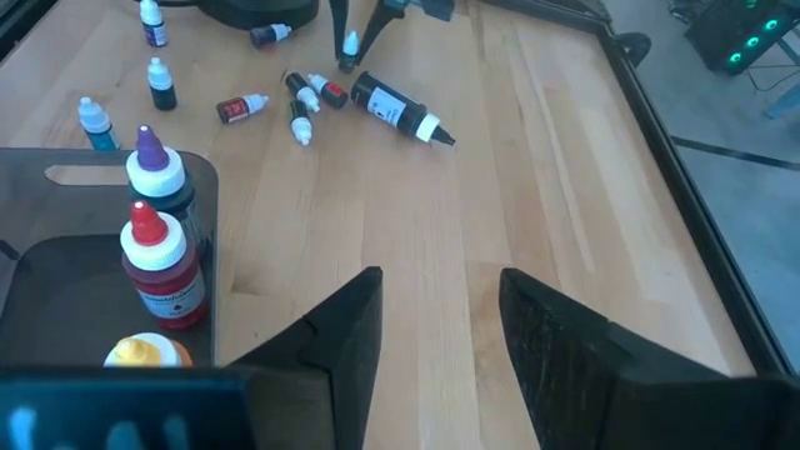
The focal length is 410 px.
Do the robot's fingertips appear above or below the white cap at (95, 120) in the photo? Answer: below
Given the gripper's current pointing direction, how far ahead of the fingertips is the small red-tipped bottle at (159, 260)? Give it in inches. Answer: 3.6 inches
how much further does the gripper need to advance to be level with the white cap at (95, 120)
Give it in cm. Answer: 21.2 centimeters
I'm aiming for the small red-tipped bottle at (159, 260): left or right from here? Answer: left
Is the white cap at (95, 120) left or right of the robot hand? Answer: left
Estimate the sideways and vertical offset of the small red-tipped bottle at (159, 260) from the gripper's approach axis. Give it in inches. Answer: left: 5.3 inches; down: 1.4 inches
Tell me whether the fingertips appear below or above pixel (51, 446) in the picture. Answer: above
